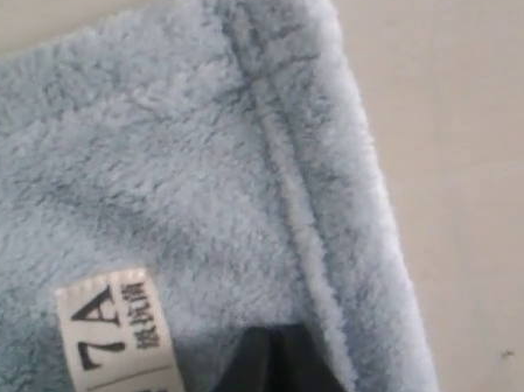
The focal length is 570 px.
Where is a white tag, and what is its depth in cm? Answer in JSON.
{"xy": [126, 372], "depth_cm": 11.3}
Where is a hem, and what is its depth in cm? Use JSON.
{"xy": [308, 240], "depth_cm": 11.1}
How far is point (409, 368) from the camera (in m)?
0.11
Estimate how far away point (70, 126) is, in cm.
11.1
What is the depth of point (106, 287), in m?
0.11
